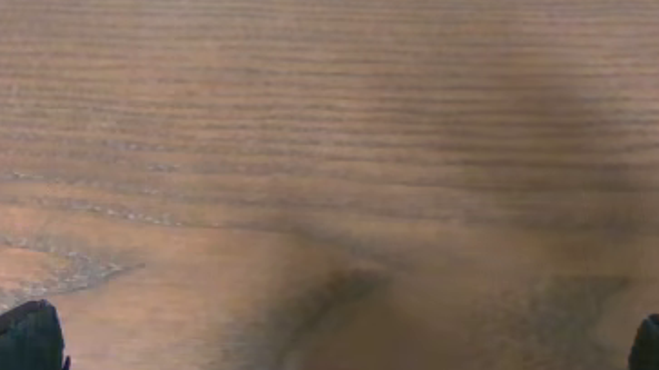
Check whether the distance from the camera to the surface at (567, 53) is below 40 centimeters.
Yes
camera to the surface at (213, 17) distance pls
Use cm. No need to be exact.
23 centimeters
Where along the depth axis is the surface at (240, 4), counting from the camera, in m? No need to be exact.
0.24 meters
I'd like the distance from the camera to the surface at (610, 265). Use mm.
192 millimeters
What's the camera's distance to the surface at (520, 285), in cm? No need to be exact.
19 centimeters
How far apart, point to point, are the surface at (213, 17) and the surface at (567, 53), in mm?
142 millimeters
